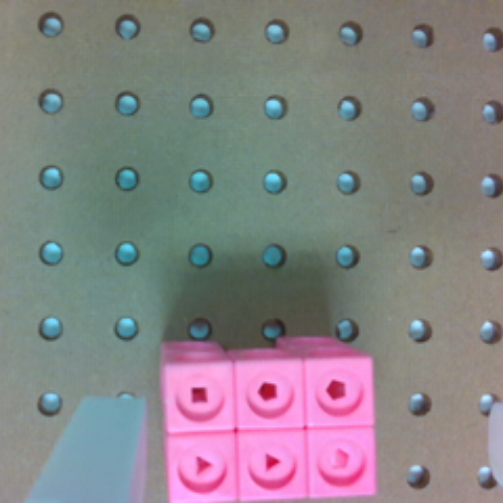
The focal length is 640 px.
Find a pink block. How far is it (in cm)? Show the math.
Position in the image: (273, 455)
Edges: (240, 466), (305, 464)
Apparent size = √((305 − 240)² + (466 − 464)²) = 65 px
Physical size ≈ 1.8 cm
Distance = focal length × physical size ÷ apparent size = 640 × 1.8 ÷ 65 = 17.7 cm
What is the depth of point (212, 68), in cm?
21.8
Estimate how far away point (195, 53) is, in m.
0.218
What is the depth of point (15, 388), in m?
0.216
